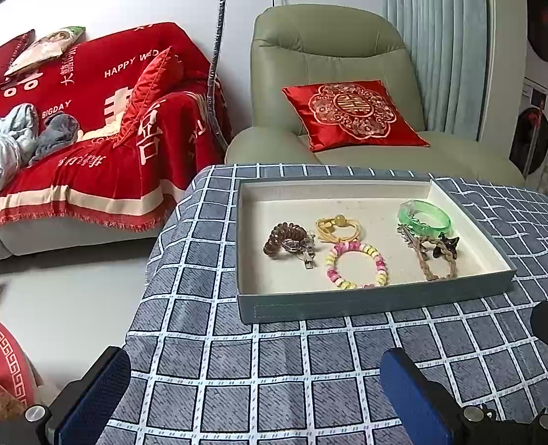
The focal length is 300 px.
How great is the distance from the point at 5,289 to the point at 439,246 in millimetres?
1627

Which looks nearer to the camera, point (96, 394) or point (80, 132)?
point (96, 394)

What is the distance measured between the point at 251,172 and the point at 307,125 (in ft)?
1.889

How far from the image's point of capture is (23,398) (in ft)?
0.999

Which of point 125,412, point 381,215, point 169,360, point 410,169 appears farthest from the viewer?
point 410,169

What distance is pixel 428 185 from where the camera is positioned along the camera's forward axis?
0.414m

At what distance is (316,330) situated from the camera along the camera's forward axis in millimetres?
232

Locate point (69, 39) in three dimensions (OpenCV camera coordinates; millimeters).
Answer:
(-1060, -1049, 1128)

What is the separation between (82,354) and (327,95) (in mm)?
1224

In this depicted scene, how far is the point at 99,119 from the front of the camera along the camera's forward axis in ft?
4.065

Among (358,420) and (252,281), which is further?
(252,281)

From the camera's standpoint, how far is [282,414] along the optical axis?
17.1 cm

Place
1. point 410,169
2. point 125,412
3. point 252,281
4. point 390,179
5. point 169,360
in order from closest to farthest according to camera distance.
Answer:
point 125,412 < point 169,360 < point 252,281 < point 390,179 < point 410,169

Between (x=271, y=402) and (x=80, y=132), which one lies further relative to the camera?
(x=80, y=132)

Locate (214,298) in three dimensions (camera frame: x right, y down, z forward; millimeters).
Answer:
(-55, 69, 268)

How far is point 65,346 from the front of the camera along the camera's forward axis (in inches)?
31.29

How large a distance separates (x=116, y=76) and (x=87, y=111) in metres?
0.220

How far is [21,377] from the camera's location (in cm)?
33.8

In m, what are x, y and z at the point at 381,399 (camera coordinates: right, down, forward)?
(0.079, 0.121, 0.177)

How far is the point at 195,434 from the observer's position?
158 millimetres

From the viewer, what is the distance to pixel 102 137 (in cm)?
112.7

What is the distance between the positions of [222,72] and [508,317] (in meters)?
1.656

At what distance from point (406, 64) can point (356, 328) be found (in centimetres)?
140.1
